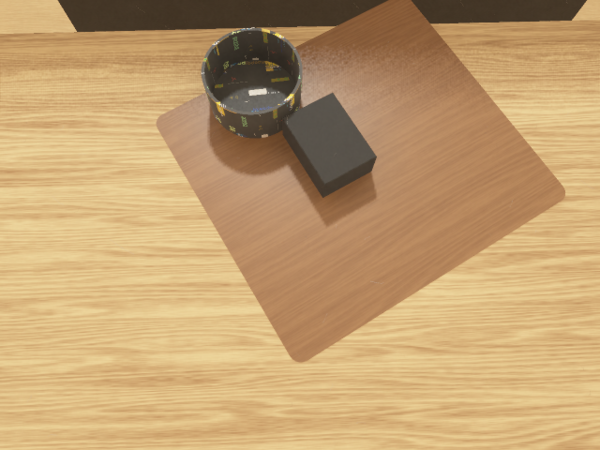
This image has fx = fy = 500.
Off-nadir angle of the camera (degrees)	18
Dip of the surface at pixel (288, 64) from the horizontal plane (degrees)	88
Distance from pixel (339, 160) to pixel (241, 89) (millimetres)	147
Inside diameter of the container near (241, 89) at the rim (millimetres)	94
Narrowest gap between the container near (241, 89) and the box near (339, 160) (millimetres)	4
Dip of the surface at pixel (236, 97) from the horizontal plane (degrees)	0
